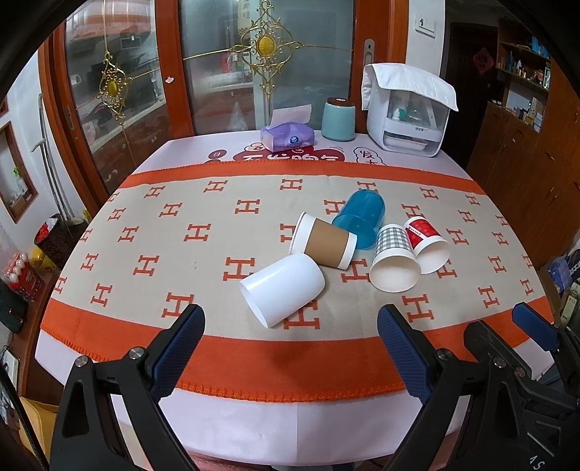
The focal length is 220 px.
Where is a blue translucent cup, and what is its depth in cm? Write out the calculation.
Pixel: (361, 215)
Edge pixels: (345, 204), (378, 229)
Span in the image = √((378 - 345)² + (229 - 204)²) = 41 px
Physical span ≈ 6.3 cm
Distance from the camera = focal length × physical span / span in the image = 220 × 6.3 / 41 = 33.8 cm
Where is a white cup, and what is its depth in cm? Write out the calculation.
Pixel: (289, 283)
Edge pixels: (271, 264), (297, 309)
Span in the image = √((297 - 271)² + (309 - 264)²) = 52 px
Physical span ≈ 6.1 cm
Distance from the camera = focal length × physical span / span in the image = 220 × 6.1 / 52 = 25.8 cm
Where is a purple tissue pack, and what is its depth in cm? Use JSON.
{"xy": [285, 136], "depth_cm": 56.0}
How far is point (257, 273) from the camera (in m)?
0.26
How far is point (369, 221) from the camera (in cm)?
31.3
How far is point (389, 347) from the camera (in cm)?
9.2
